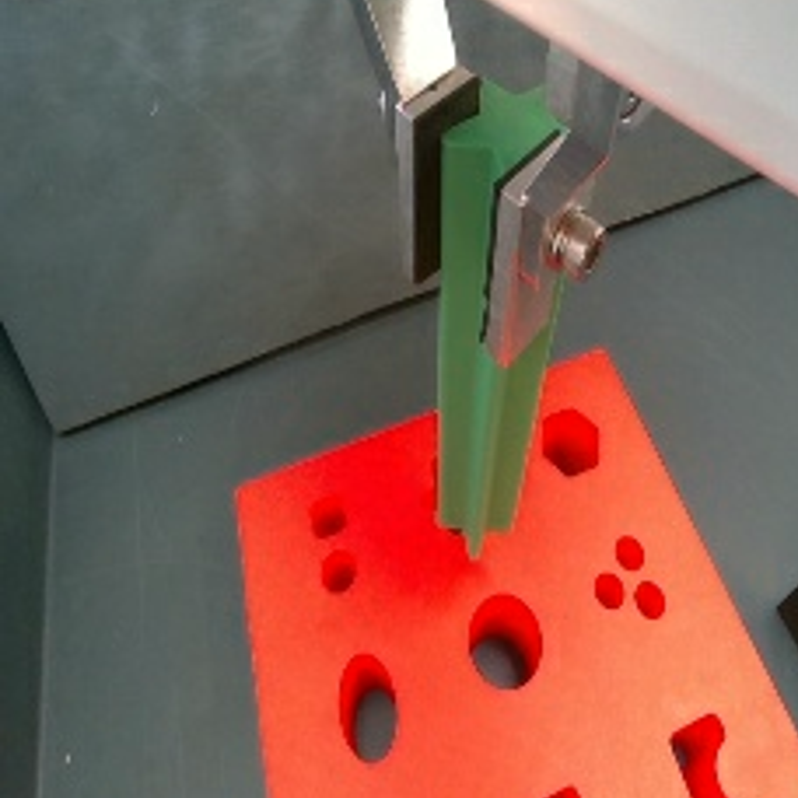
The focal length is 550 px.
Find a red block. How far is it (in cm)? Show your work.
Location: (645, 712)
Edges: (255, 646), (725, 596)
Size in pixels = sqrt((725 - 255)^2 + (646 - 596)^2) = 473 px
Real size: about 23.4 cm
Distance = focal length * real size / size in pixels = 550 * 23.4 / 473 = 27.2 cm
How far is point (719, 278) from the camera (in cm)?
44.0
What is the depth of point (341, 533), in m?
0.293
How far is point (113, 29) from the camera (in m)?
0.350
